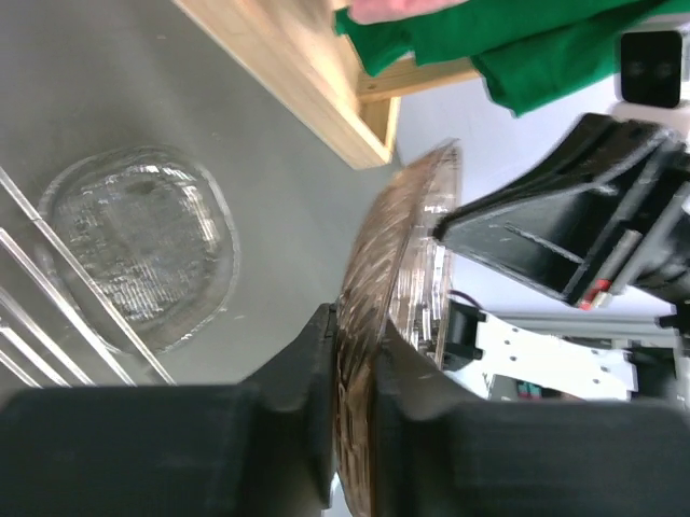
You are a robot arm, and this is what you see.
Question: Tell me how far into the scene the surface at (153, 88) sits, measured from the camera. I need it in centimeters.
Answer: Around 32.5 cm.

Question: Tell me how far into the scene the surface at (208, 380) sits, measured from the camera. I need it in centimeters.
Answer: Around 36.2 cm.

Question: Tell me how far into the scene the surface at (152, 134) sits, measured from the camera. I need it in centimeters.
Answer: Around 32.4 cm.

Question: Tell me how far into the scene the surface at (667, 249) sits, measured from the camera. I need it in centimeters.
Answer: Around 23.3 cm.

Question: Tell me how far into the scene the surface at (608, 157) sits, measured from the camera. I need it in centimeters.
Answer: Around 21.5 cm.

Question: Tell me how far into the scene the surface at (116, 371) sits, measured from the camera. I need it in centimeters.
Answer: Around 29.4 cm.

